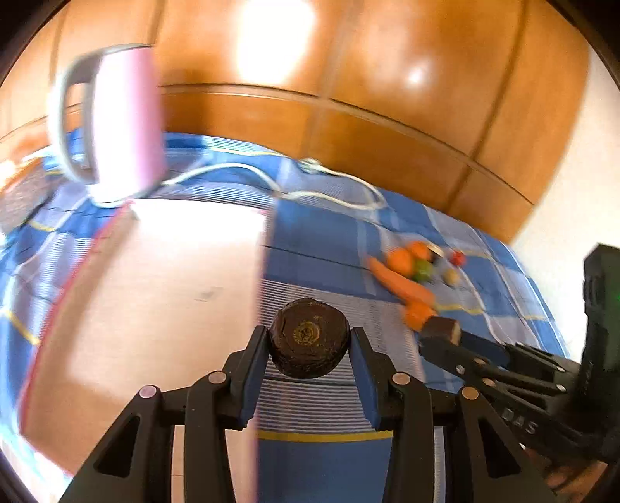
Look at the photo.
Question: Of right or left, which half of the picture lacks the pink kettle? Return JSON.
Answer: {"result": "right"}

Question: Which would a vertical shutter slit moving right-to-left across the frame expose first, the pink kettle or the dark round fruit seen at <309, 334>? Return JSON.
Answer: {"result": "the dark round fruit"}

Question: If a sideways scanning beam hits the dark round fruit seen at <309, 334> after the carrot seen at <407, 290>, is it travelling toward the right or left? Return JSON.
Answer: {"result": "left"}

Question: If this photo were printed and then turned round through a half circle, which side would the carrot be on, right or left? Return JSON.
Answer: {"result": "left"}

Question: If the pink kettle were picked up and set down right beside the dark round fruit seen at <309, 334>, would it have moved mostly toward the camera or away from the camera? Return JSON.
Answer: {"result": "toward the camera"}

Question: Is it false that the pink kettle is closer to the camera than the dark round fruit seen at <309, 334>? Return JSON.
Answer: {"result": "yes"}

